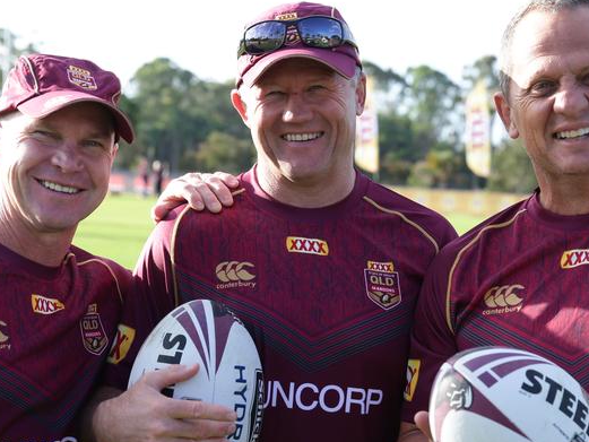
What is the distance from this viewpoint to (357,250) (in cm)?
366

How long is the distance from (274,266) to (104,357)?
836mm

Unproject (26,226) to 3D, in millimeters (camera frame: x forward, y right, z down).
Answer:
(3528, -1129, 24)

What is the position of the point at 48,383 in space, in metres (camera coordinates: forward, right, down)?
(3.37, -1.00, 0.66)

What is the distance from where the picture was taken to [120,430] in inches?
122

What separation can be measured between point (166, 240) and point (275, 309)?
0.58m

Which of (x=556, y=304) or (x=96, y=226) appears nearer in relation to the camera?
(x=556, y=304)

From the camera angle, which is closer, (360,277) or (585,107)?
(585,107)

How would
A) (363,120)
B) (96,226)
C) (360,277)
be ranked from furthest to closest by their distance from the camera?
(363,120) → (96,226) → (360,277)

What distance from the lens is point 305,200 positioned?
373 centimetres

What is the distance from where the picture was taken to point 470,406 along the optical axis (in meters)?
2.62

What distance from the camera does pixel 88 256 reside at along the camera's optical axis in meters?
3.85

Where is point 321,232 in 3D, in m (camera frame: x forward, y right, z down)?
(3.66, 0.12, 0.05)

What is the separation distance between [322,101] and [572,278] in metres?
1.32

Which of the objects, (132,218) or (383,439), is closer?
(383,439)

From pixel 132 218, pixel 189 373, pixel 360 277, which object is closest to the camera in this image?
pixel 189 373

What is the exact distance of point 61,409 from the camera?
340 cm

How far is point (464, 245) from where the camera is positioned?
3.41 meters

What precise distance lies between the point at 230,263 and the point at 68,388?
2.77ft

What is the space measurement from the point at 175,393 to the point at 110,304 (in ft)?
2.60

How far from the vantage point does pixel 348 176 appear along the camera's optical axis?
382 cm

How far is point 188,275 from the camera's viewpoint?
3586 millimetres

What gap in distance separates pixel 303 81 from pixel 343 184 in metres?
0.50
